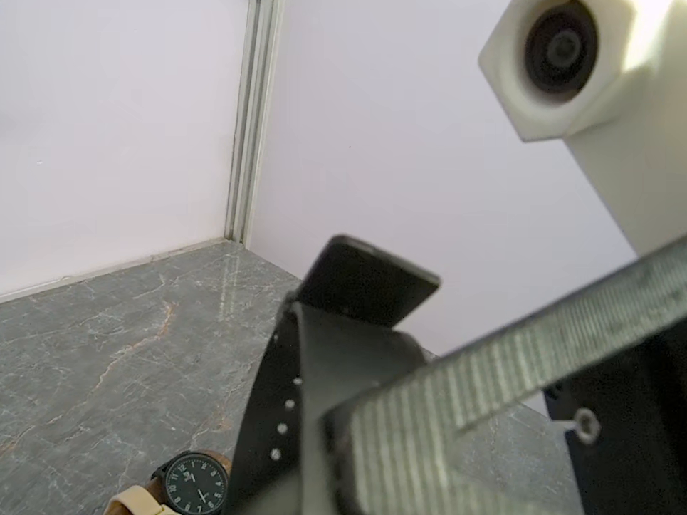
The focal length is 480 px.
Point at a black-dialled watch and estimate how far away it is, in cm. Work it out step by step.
Pixel: (191, 475)
Opposite edges: (174, 510), (217, 460)
Size in pixels = sqrt((217 - 174)**2 + (510 - 460)**2) = 66 px
Real size ~ 3.7 cm
Depth = focal length * real size / size in pixels = 480 * 3.7 / 66 = 26.9 cm
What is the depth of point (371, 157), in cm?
69.3
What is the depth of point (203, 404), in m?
0.477
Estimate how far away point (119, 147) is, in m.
0.651
